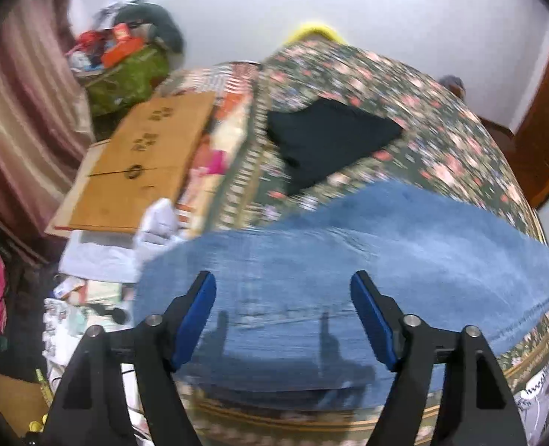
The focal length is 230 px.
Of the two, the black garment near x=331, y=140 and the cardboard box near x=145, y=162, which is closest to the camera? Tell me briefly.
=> The black garment, by the look of it.
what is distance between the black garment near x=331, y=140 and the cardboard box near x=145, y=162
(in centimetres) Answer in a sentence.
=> The distance is about 43.4cm.
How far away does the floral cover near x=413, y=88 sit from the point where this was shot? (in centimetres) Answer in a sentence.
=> It's about 52.0cm away.
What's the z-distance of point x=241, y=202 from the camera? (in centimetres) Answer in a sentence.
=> It's about 35.0cm away.
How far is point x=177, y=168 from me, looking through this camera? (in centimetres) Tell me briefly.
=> Approximately 46.8cm.
